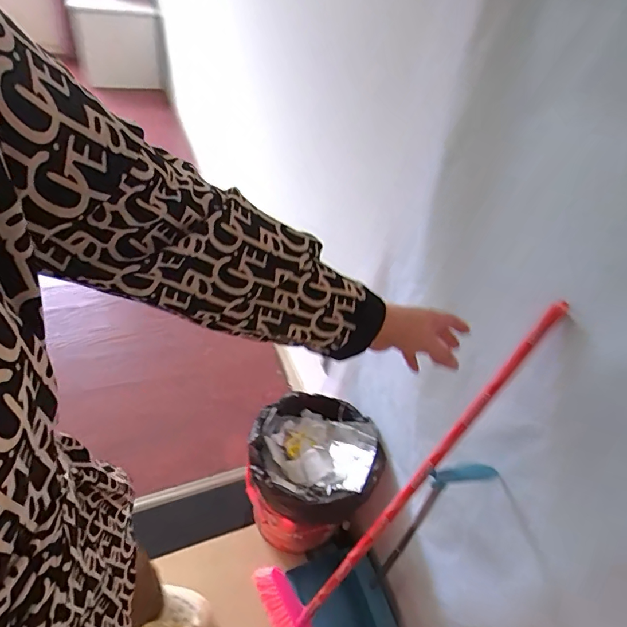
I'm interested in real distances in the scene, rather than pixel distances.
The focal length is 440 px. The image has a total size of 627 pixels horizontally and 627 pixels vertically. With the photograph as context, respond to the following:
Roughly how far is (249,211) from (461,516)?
0.777 meters

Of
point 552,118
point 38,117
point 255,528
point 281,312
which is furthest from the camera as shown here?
point 255,528

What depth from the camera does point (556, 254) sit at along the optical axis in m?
0.773

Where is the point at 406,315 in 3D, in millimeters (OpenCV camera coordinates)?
(104, 2, 501)

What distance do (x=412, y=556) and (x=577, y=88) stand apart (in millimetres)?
972

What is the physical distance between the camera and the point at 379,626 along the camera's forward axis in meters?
1.124

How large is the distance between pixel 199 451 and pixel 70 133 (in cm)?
155.1

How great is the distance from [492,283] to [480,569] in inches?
21.62

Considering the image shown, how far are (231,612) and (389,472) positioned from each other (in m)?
0.538

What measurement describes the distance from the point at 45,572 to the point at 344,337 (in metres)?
0.313

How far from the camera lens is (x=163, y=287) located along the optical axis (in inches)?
14.31

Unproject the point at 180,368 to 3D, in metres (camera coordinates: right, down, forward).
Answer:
(-0.514, 0.212, 1.725)

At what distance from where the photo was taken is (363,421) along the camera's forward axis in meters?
1.151

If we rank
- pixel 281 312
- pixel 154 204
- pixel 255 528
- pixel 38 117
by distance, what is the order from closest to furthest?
1. pixel 38 117
2. pixel 154 204
3. pixel 281 312
4. pixel 255 528

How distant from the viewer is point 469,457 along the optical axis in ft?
2.607

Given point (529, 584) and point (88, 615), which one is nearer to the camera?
point (88, 615)

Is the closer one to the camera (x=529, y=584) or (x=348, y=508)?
(x=529, y=584)

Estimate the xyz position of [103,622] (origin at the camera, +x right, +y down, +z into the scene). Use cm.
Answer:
(-23.5, 34.5, 49.7)

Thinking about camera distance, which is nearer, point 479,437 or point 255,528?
point 479,437

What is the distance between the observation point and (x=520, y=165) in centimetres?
69.9

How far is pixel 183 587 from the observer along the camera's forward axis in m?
1.122

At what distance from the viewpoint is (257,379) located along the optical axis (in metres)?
1.723

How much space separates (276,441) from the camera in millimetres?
1132
